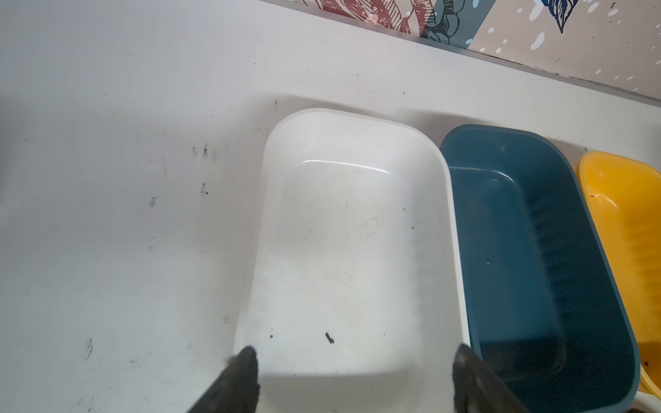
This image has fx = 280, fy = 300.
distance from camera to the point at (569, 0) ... 15.2 in
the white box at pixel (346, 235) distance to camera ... 11.0 in
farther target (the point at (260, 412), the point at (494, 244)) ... the point at (494, 244)
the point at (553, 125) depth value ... 16.1 in
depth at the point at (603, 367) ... 9.3 in
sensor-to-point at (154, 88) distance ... 11.7 in
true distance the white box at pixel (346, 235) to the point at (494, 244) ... 6.9 in
